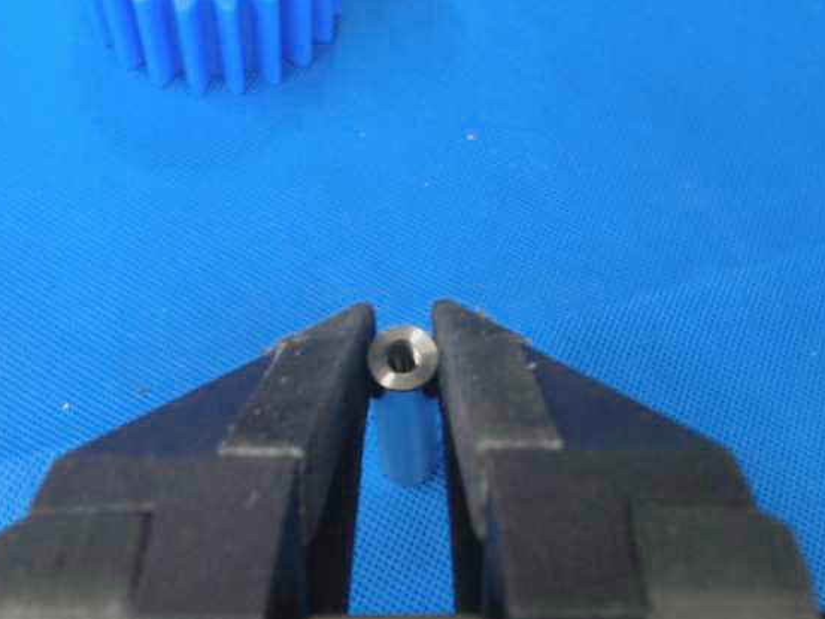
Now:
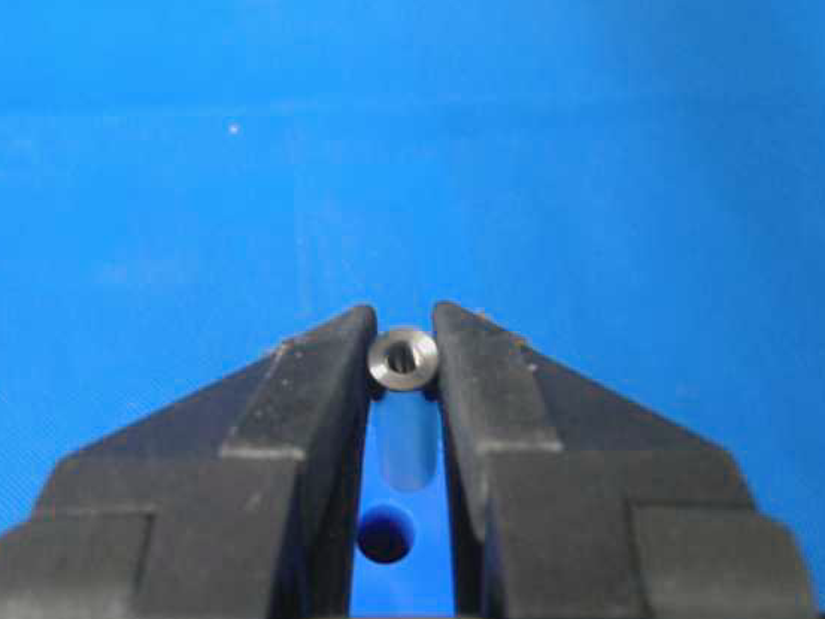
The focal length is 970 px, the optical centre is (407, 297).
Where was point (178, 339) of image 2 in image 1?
out of view
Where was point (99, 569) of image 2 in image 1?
on the gripper
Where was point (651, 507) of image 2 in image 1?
on the gripper
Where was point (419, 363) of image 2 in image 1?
moved
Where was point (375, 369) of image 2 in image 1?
moved
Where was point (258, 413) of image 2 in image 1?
on the gripper
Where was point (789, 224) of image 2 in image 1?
out of view
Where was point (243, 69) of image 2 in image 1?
out of view
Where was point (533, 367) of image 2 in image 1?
on the gripper
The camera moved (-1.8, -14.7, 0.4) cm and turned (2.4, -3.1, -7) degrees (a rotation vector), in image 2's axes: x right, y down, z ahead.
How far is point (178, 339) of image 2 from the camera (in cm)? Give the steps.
Same point in image 1: out of view, so can't triangulate
Estimated depth: about 28.6 cm
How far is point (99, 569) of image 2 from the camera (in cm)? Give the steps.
Same point in image 1: it moves with the camera, so can't triangulate
Estimated depth: about 7.1 cm
